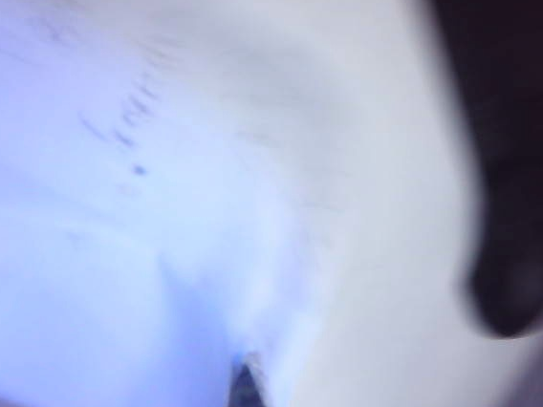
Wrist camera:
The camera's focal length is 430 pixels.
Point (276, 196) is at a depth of 23.1cm.
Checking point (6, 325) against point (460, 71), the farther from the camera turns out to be point (460, 71).
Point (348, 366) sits 26.1cm from the camera.
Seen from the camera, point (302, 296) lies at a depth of 24.3cm.
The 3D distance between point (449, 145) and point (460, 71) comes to 4.7cm.
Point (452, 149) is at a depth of 27.9cm.
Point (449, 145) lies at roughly 27.8cm from the camera.
